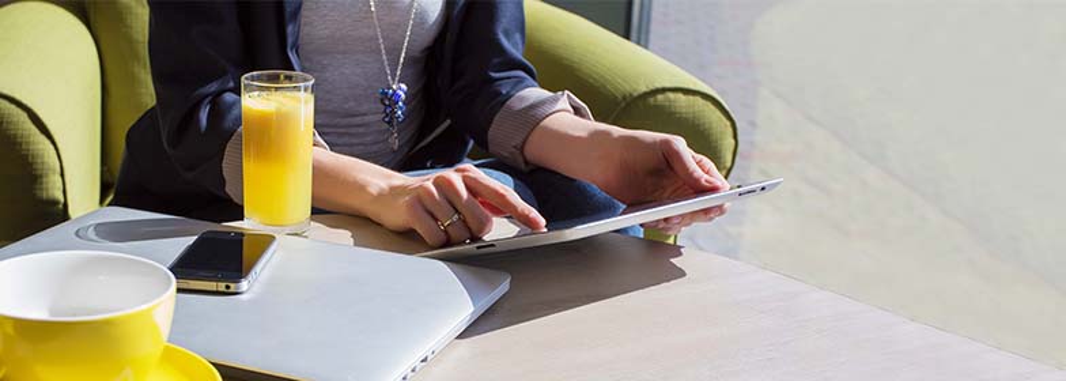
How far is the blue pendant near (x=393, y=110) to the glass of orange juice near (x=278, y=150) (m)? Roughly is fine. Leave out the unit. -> 0.3
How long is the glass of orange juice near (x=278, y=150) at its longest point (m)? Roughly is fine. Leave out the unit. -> 0.1
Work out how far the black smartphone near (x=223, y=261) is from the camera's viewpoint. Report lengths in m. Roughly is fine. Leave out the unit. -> 1.2
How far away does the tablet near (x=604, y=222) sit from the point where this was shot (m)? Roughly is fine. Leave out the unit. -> 1.2
